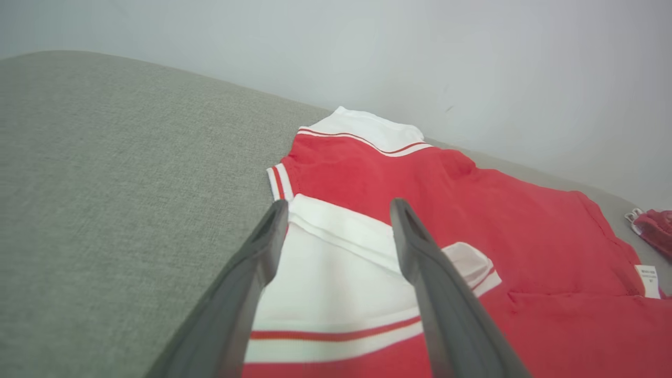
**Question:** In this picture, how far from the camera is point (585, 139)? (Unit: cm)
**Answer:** It's 54.5 centimeters away.

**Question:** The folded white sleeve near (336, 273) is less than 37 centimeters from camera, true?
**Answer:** yes

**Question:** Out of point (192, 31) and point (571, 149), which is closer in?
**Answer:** I'd say point (192, 31).

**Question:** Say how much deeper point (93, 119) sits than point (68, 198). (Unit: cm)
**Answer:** I'd say 5.0 centimeters.

